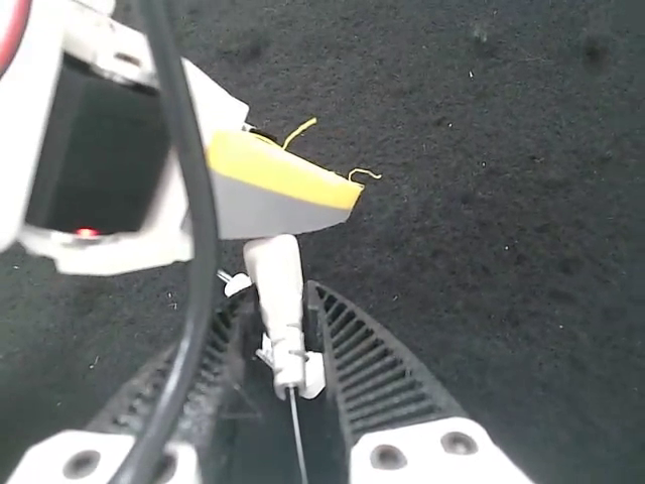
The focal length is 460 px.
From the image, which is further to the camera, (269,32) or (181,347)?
(269,32)

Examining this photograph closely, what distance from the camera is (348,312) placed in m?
0.113

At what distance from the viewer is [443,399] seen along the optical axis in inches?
3.38

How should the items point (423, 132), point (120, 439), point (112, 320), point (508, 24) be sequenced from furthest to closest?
point (508, 24) → point (423, 132) → point (112, 320) → point (120, 439)

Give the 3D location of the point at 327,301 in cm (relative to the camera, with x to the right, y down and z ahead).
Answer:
(0.3, 1.8, 12.0)

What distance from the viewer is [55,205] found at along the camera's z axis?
89 millimetres

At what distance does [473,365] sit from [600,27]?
213 mm

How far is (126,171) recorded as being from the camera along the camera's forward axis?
94 millimetres

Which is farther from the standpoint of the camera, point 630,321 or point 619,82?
point 619,82

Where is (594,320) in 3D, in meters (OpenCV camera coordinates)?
(0.109, 0.033, 0.180)

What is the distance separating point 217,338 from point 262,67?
8.14 inches

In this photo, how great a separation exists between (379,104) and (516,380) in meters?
0.151

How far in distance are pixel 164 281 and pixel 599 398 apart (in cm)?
18.0

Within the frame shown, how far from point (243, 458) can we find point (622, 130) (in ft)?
0.743

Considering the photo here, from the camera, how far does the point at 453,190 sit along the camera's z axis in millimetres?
216

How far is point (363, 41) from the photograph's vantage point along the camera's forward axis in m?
0.273

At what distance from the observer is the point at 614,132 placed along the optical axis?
0.730 ft

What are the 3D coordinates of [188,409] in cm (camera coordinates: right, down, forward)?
(-2.4, 3.2, 8.5)

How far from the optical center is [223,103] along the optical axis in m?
0.106

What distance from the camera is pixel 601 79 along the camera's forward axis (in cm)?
24.0

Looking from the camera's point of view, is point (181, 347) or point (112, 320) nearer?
point (181, 347)

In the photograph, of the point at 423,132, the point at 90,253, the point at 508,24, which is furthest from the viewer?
the point at 508,24

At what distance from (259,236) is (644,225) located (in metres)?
0.176
